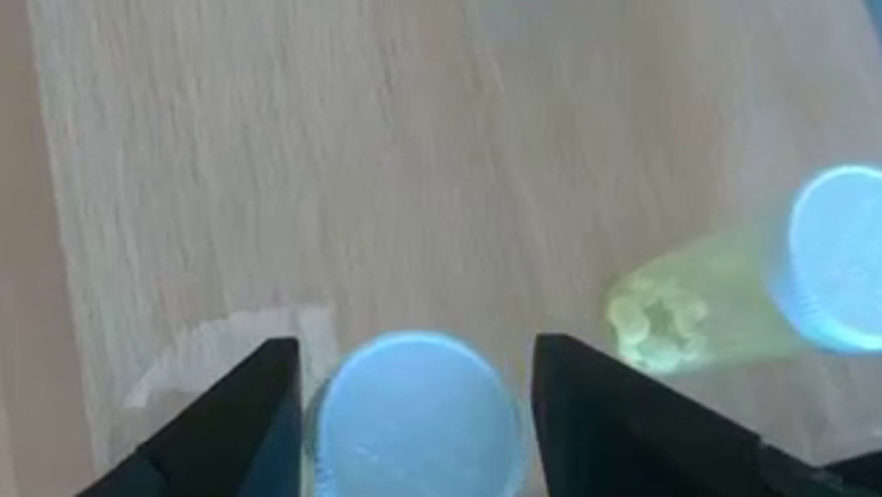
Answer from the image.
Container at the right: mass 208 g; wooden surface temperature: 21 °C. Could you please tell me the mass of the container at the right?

The mass of the container at the right is 208 g.

Current distance from fingertips to the spot at [413, 442]? A rough figure will do.

about 10 mm

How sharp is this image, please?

Rather blurry and soft

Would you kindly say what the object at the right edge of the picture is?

It is a translucent yellowish container with a light blue cap.

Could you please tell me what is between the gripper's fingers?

A container with a blue lid

